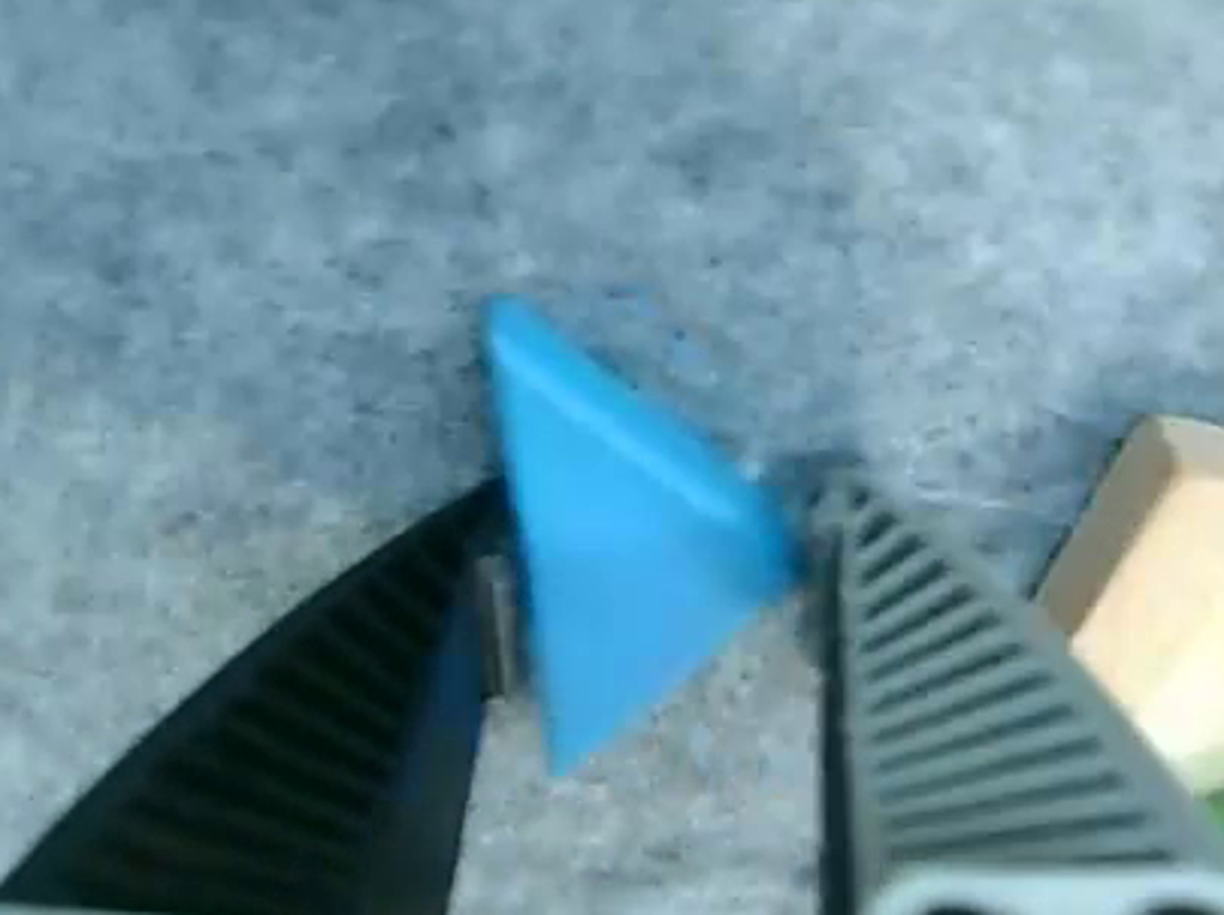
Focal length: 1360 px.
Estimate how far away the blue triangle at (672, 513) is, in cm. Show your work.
Real size ≈ 2.4 cm
Edge pixels: (518, 537), (778, 498)
Size in pixels = √((778 - 518)² + (537 - 498)²) = 263 px
Distance from the camera = focal length · real size / size in pixels = 1360 · 2.4 / 263 = 12.4 cm
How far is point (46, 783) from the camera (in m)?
0.154
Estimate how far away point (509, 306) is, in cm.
11.7
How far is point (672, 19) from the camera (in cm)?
10.7
